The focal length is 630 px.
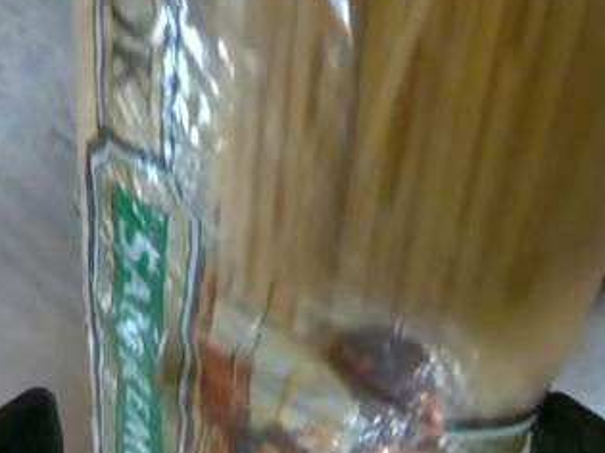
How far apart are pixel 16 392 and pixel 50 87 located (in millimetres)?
107

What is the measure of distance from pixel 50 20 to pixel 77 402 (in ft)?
0.358

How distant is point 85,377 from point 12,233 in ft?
0.146

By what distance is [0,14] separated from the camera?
133 millimetres

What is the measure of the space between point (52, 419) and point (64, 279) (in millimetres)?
72

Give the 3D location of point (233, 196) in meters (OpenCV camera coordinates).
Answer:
(-0.009, -0.004, 0.083)

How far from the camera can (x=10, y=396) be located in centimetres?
19.7

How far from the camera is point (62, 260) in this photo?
0.158m

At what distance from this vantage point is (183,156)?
0.277ft

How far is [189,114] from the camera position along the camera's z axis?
82 millimetres

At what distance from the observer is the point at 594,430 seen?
0.263ft

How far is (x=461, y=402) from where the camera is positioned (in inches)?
3.33

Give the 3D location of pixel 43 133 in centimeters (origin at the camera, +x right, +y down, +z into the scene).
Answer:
(-6.0, -2.2, 14.2)

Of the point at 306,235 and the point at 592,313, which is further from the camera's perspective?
the point at 592,313

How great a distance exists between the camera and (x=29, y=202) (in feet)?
0.507
